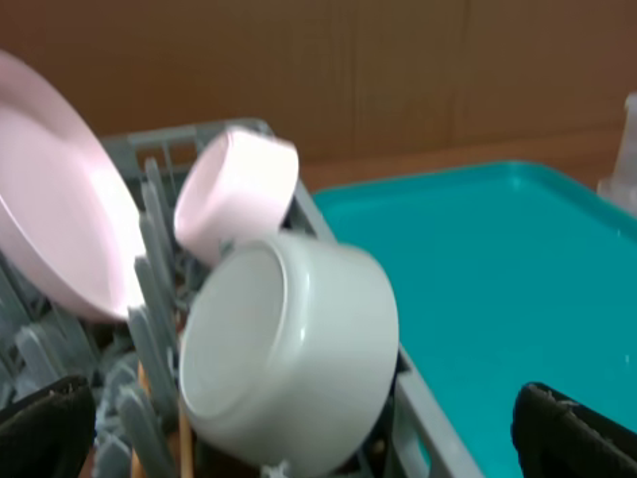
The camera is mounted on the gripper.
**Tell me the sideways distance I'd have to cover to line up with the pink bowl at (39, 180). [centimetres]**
18.0 centimetres left

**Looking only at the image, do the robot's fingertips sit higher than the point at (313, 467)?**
yes

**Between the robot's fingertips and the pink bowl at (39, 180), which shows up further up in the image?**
the pink bowl at (39, 180)

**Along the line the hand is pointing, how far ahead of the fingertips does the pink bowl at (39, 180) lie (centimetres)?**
21.2 centimetres

